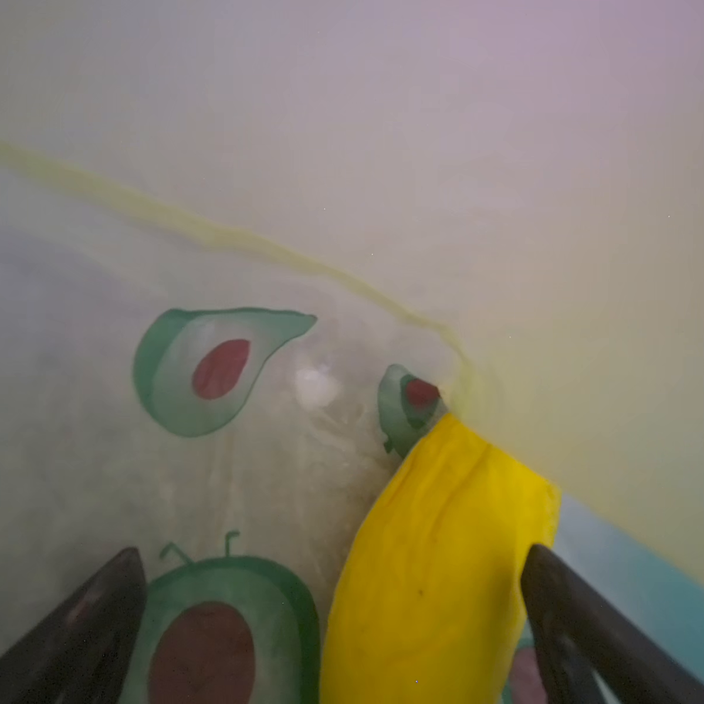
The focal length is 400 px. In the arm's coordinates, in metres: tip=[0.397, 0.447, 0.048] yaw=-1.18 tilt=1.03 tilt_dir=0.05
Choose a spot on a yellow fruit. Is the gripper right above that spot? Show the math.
Yellow fruit: pixel (435, 549)
Spot straight below the gripper: (278, 568)
Error right in the picture ≈ 0.022 m
Error up in the picture ≈ 0.004 m
Picture right, in the arm's axes = (cos(yaw), sin(yaw)) = (cos(-1.18), sin(-1.18)) = (0.381, -0.925)
Picture up, in the arm's axes = (-sin(yaw), cos(yaw)) = (0.925, 0.381)
Move = error right * picture right + error up * picture up = 0.022 * (0.381, -0.925) + 0.004 * (0.925, 0.381) = (0.012, -0.019) m
New position = tip + move = (0.397, 0.447) + (0.012, -0.019) = (0.409, 0.428) m
Distance to move = sqrt(0.012^2 + (-0.019)^2) = 0.022 m
Lined up (within 0.02 m)? 0.022 >= 0.02, so no
